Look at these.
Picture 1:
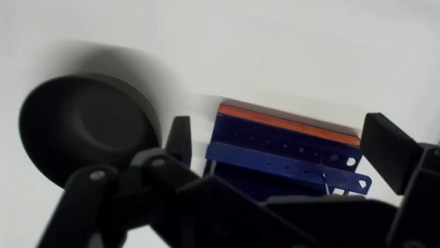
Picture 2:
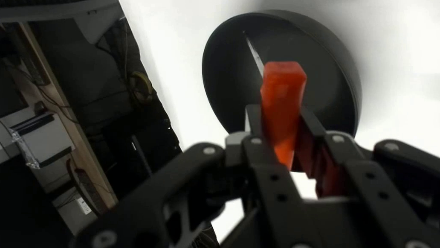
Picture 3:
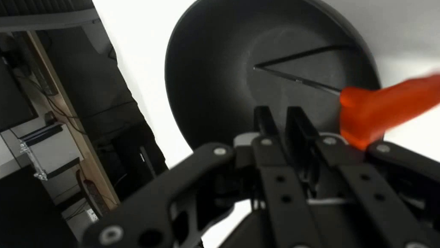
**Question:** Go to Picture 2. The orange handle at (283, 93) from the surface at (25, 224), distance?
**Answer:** It's about 2285 mm.

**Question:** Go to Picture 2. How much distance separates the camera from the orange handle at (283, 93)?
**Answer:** Depth: 144 mm.

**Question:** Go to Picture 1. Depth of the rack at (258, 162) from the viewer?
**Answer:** The rack at (258, 162) sits about 379 mm away.

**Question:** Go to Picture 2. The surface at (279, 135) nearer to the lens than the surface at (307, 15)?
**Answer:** Yes.

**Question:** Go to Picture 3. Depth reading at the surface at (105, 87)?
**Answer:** It's 2185 mm away.

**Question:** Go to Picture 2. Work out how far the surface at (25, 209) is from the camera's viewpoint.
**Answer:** That's 1982 mm.

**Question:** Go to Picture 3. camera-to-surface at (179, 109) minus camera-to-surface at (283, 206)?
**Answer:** Estimated 221 mm.

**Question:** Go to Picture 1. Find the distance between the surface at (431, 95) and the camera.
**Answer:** Estimated at 387 mm.

